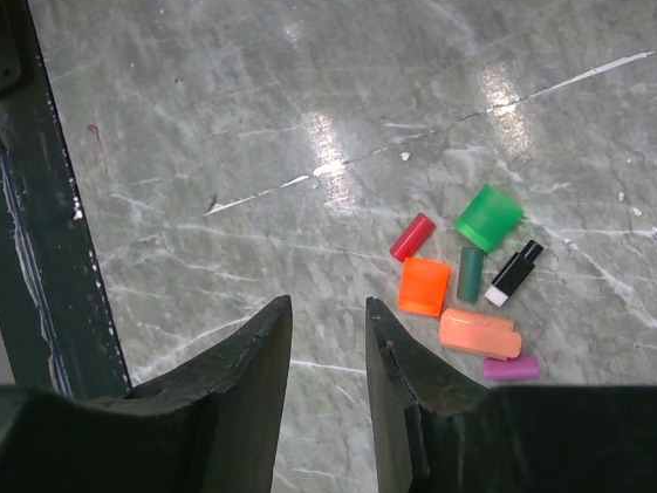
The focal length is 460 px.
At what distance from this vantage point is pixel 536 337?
0.261 meters

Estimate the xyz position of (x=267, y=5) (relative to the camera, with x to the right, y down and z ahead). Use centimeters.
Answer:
(-4.0, -16.0, 30.6)

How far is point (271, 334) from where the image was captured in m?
0.117

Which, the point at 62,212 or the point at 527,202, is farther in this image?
the point at 62,212

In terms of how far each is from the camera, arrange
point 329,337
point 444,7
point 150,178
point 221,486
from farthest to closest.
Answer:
point 150,178
point 329,337
point 444,7
point 221,486

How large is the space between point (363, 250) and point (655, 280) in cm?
16.3

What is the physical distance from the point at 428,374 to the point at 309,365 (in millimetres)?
236

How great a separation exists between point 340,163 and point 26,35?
11.46 inches

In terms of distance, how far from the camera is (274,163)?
311 millimetres

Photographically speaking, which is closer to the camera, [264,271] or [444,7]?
[444,7]

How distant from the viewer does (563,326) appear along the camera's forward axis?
25.5 centimetres

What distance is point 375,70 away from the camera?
0.284m

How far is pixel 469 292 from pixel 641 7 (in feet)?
0.573

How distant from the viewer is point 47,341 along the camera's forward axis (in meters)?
0.386

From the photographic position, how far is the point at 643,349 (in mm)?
242

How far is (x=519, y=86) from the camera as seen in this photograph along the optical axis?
257 millimetres

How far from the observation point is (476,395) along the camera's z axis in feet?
0.237

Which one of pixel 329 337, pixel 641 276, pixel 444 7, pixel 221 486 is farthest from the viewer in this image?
pixel 329 337

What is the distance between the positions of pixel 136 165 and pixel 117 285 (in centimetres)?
9.4

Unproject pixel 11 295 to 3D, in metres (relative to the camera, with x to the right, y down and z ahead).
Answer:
(-0.271, 0.042, 0.397)

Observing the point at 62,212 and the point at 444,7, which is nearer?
the point at 444,7

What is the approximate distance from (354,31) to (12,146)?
0.302 m

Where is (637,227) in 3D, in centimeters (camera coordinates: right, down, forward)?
(16.6, -1.0, 24.0)
